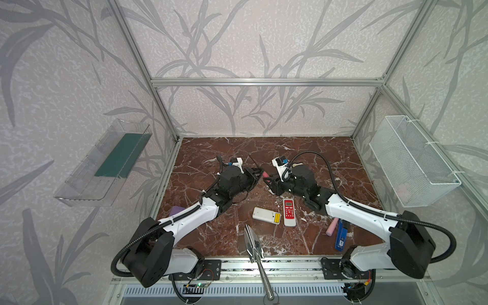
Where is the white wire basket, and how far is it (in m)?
(419, 175), 0.638 m
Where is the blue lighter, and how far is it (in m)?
(341, 233), 0.816 m
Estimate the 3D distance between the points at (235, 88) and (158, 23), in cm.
42.7
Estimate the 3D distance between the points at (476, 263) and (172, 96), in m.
1.421
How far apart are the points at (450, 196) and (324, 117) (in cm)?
69.8
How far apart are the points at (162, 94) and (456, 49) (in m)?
1.276
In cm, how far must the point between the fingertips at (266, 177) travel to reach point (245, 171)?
11.5
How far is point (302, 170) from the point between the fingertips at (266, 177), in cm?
21.3
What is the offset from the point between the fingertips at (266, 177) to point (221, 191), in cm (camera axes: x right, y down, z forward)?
-16.7, 3.1, -14.4
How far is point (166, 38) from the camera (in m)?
0.829
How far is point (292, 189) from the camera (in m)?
0.696
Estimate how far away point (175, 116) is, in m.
1.162
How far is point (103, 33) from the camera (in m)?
0.701
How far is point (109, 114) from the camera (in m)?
0.736
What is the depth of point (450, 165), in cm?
63.5
